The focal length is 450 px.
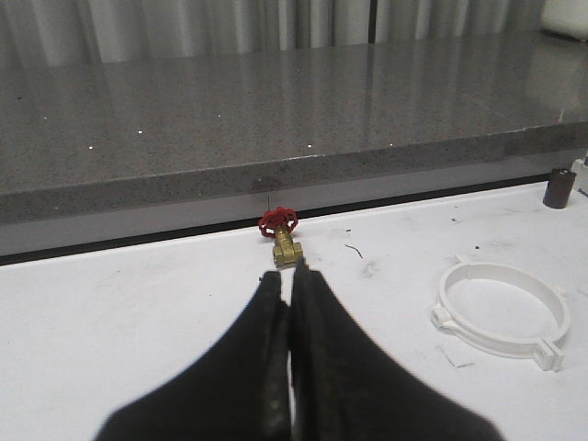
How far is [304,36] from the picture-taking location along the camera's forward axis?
3.840 feet

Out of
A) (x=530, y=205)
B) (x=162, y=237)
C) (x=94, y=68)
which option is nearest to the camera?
(x=162, y=237)

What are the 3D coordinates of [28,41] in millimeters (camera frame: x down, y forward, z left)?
(-363, 1040, 609)

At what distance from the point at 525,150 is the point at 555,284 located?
0.768 feet

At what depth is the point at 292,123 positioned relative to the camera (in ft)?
2.276

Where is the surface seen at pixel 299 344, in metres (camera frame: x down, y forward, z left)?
(0.032, 0.101, -0.001)

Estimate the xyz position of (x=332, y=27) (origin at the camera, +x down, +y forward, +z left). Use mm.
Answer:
(-451, 1179, -97)

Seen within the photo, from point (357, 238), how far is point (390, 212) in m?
0.081

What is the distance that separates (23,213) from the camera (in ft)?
1.769

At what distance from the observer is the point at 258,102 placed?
2.585ft

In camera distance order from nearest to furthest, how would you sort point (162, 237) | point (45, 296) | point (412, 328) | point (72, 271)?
point (412, 328)
point (45, 296)
point (72, 271)
point (162, 237)

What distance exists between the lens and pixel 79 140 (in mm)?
659

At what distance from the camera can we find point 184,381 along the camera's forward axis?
0.228ft

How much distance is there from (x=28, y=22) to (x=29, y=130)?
474 millimetres

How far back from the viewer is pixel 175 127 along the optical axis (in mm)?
693

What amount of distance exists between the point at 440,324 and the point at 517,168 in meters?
0.353

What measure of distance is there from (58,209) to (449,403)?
1.878ft

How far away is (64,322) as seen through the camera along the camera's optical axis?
47.4 centimetres

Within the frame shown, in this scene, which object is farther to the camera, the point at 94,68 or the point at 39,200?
the point at 94,68

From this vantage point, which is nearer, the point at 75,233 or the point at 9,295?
the point at 9,295

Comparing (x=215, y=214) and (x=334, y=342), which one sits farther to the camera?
(x=215, y=214)

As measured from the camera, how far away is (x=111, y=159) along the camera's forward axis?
0.596 meters

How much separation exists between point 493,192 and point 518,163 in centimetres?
5.8
